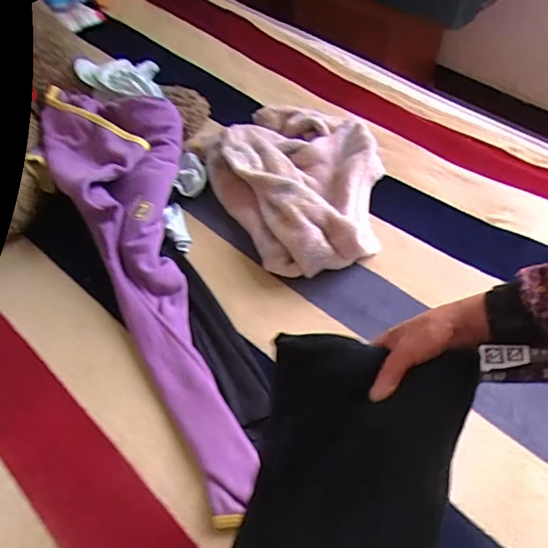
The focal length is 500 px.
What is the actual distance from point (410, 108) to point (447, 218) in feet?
1.157

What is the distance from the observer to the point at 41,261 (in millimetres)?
853

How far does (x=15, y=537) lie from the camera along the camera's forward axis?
23.13 inches

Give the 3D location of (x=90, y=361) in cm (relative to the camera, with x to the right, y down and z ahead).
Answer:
(-26.6, 12.7, 72.9)

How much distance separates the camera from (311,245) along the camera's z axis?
78.8cm

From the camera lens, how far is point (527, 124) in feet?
6.517

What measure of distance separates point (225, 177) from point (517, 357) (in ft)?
2.077

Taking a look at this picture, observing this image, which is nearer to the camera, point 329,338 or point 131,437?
point 329,338

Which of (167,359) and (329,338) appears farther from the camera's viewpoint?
(167,359)

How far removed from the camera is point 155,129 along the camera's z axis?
0.901 metres

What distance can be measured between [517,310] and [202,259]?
544 millimetres

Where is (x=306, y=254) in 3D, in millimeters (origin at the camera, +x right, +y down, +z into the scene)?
(52, -31, 796)

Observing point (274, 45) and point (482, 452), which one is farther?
point (274, 45)

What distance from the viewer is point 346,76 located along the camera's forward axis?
1.216 m

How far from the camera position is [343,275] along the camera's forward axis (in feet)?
2.672

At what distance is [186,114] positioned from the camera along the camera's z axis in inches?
39.33

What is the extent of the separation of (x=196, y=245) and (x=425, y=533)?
552 mm

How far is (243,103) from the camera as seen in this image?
1157 mm

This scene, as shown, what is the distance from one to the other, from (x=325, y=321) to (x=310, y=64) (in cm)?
73.7

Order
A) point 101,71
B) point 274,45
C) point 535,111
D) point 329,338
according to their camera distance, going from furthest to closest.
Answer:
point 535,111
point 274,45
point 101,71
point 329,338

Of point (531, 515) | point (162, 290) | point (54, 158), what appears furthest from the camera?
point (54, 158)

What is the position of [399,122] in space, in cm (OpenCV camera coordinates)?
(27.3, -32.8, 109.0)

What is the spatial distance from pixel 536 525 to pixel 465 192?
0.569 metres
